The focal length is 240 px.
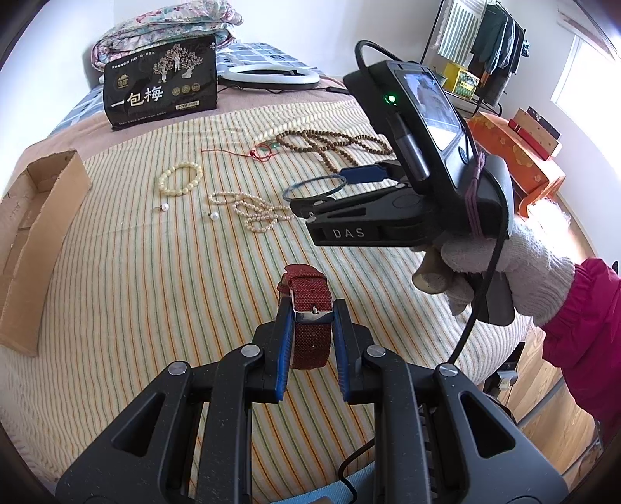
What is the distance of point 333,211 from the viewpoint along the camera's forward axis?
0.515ft

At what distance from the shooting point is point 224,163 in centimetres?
27.8

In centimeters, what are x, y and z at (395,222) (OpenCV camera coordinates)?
(4.5, -1.2, 12.3)

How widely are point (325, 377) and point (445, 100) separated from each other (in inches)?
8.46

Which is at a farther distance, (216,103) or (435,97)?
(216,103)

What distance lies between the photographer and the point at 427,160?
10.4 centimetres

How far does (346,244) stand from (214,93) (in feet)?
1.336

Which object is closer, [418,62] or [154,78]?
[154,78]

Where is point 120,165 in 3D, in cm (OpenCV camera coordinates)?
(-28.2, -11.6, 25.5)

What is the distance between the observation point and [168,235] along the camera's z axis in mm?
206

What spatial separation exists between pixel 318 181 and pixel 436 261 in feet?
0.575

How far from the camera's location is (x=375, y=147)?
0.365 m

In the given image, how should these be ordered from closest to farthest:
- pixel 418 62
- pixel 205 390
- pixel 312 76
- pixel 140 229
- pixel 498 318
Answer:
pixel 205 390 → pixel 498 318 → pixel 140 229 → pixel 312 76 → pixel 418 62

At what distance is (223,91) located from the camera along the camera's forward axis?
442mm

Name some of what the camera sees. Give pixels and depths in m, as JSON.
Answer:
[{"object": "red watch strap", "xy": [309, 306], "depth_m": 0.109}, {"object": "striped blanket", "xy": [155, 271], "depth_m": 0.182}]

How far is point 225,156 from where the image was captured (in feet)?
0.940

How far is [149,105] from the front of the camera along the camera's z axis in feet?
1.034

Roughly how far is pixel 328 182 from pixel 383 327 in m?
0.181
